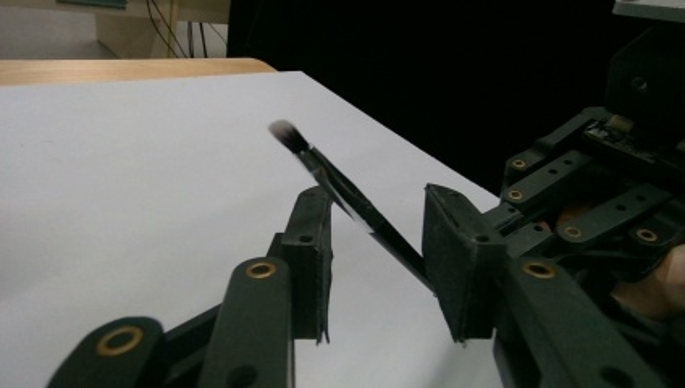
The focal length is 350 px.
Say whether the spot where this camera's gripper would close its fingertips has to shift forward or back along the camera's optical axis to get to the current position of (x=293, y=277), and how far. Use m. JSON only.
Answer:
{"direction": "back", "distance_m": 0.038}

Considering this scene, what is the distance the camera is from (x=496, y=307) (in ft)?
0.242

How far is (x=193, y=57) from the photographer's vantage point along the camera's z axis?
5.647 feet

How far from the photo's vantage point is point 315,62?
4.217ft

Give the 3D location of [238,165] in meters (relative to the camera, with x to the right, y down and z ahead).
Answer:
(-0.100, -0.027, 0.333)

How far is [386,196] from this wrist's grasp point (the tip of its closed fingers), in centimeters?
26.9

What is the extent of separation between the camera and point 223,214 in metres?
0.277

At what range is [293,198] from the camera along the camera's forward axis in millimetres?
323

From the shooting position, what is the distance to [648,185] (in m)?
0.134

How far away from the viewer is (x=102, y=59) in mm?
1625

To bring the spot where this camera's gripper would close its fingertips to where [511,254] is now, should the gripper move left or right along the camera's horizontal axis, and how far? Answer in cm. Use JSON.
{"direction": "right", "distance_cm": 4.7}

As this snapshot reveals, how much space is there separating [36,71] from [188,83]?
0.489 feet

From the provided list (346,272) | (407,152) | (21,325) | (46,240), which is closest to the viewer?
(21,325)

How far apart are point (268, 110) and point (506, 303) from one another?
414 millimetres

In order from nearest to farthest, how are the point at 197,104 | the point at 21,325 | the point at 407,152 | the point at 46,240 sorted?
1. the point at 21,325
2. the point at 46,240
3. the point at 197,104
4. the point at 407,152

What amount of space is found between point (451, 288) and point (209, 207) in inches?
9.26

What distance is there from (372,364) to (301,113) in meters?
0.338

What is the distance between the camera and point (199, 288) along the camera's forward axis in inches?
8.63

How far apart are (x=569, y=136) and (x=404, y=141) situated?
357 millimetres

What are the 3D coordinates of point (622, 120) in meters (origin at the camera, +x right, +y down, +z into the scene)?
(0.122, -0.032, 0.151)

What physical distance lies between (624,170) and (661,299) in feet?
0.171

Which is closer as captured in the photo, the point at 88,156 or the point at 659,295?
the point at 659,295

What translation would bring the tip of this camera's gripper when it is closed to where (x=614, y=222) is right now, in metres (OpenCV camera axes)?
(0.085, 0.002, 0.008)

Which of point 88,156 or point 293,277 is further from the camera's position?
point 88,156

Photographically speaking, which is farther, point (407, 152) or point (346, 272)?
point (407, 152)

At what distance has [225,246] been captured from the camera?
0.253 meters

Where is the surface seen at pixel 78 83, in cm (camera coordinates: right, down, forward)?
(-29.1, -12.2, 38.2)
